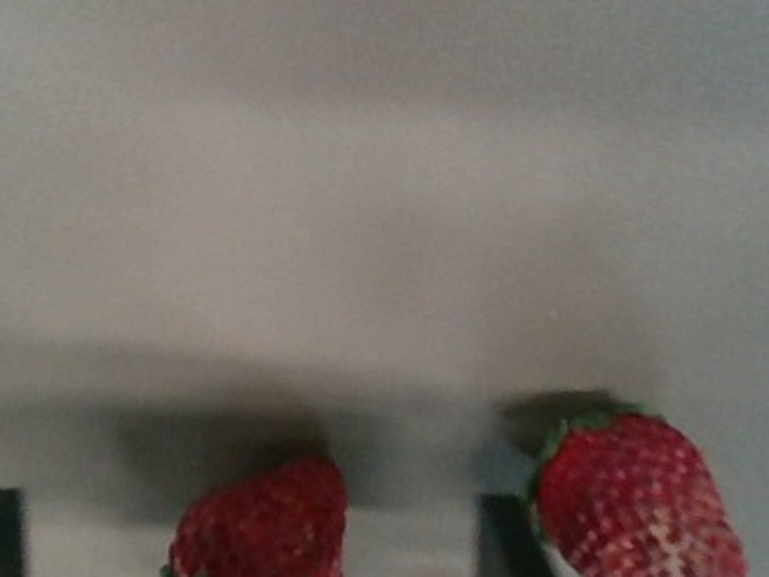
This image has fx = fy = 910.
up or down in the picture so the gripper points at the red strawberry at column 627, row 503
Up.

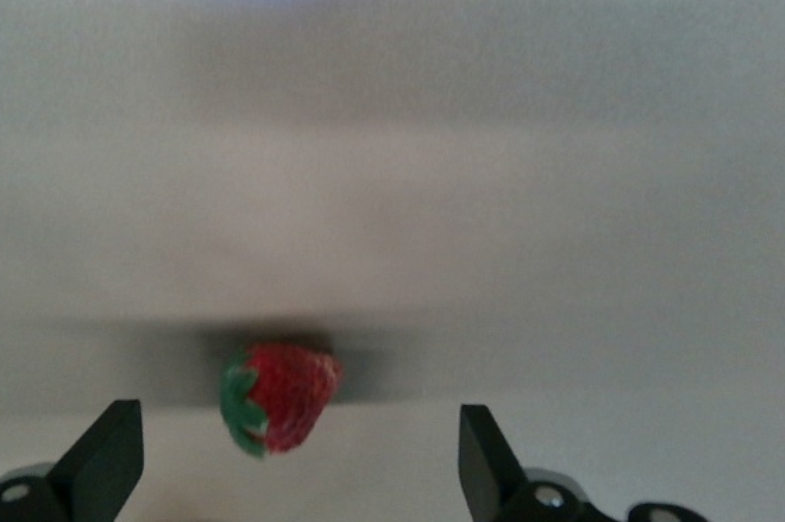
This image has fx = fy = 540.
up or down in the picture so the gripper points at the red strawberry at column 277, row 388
Up.

